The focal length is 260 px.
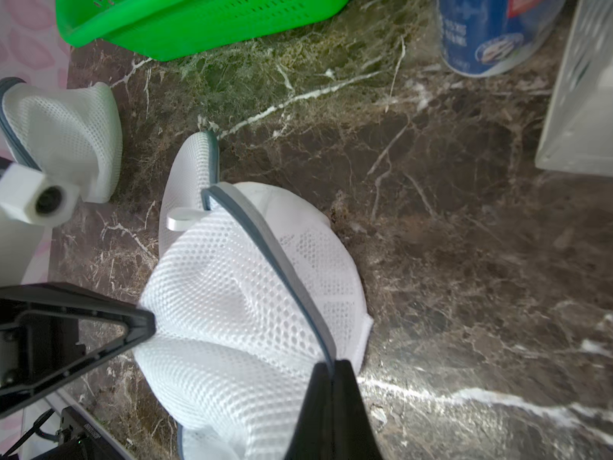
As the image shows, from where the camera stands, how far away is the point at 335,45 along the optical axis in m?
0.227

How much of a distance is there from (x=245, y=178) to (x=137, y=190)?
21.8cm

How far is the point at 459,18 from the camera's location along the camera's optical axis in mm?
127

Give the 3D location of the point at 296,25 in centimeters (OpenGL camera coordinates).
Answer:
(-0.8, 17.4, -23.7)

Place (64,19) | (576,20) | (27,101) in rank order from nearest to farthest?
(576,20) < (64,19) < (27,101)

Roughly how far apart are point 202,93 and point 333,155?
0.676 feet

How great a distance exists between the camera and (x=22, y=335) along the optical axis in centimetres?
15.8

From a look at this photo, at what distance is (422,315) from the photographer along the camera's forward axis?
176 mm

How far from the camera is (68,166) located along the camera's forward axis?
0.364m

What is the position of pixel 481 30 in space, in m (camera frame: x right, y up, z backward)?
(0.091, 0.097, -0.127)

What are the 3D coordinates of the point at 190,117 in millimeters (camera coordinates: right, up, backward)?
(-144, 131, -337)

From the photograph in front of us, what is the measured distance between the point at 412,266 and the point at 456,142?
86mm

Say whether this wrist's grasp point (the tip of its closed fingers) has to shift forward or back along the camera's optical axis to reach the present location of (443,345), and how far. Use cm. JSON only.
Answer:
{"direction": "forward", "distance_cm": 7.3}

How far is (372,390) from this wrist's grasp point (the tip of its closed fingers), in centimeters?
12.5

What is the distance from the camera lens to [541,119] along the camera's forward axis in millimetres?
145

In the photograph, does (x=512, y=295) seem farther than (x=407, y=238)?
No

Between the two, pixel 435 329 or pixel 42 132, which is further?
pixel 42 132

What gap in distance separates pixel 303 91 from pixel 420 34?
10.6cm

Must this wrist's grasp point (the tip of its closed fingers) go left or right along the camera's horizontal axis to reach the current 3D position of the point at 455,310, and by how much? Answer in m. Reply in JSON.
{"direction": "right", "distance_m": 0.092}

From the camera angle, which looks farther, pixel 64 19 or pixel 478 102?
pixel 64 19

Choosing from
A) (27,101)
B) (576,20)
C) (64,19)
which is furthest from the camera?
(27,101)

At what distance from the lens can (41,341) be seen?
16.3 centimetres

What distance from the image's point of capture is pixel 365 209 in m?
0.203

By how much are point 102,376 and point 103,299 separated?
350 mm

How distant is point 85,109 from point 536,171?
1.572 ft

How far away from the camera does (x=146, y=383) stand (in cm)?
35.8

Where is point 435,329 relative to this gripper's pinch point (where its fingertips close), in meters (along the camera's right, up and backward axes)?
(0.081, -0.013, -0.077)
